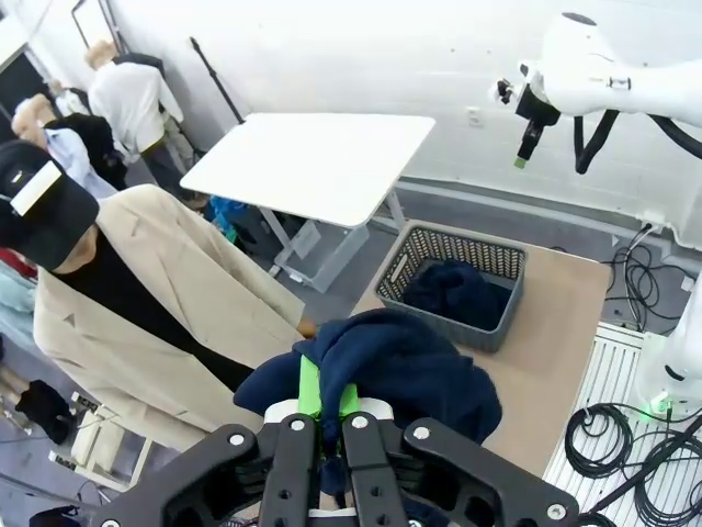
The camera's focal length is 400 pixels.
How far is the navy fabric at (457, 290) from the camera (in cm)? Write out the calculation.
Physical size: about 12.9 cm
Opposite edges: (449, 317), (467, 263)
Apparent size = sqrt((467 - 449)^2 + (317 - 263)^2) = 57 px
Distance = focal length * physical size / apparent size = 400 * 12.9 / 57 = 90.5 cm
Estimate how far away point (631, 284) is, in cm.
159.5
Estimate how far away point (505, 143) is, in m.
1.83
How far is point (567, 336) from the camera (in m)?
0.79
